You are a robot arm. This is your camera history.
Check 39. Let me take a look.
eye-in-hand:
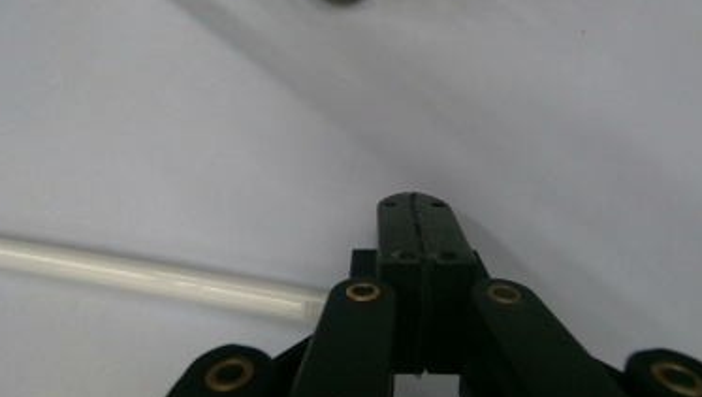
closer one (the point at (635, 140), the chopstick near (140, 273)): The chopstick near (140, 273).
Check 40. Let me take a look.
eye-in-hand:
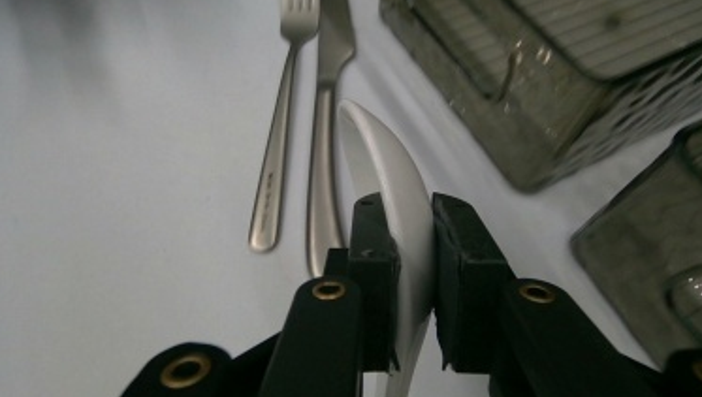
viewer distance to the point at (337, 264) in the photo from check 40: 3.2 inches.
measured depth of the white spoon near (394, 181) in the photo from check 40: 3.6 inches.
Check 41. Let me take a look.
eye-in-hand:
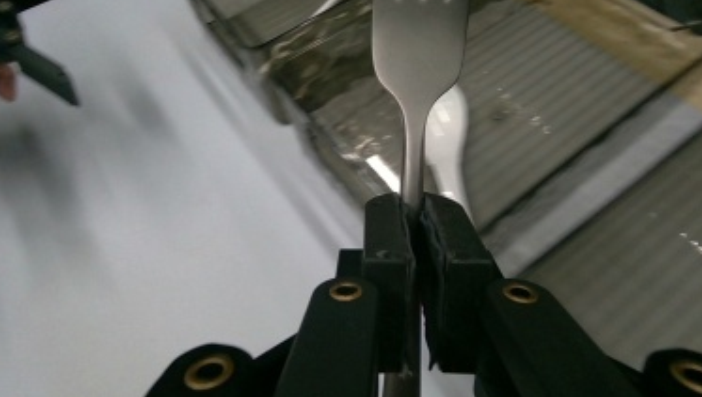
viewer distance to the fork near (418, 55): 3.6 inches.
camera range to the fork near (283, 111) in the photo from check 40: 8.6 inches.
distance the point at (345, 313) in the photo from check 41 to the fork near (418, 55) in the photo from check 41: 2.3 inches.
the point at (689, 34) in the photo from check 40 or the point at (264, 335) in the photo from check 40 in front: The point at (264, 335) in the photo from check 40.
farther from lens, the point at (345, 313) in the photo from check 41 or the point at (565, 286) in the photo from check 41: The point at (565, 286) in the photo from check 41.
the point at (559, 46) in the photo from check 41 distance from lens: 12.8 inches.
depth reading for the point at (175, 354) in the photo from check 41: 9.6 inches.
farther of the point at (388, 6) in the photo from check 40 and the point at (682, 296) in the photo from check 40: The point at (388, 6) in the photo from check 40.
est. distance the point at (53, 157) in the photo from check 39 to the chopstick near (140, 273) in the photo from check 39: 1.6 inches.
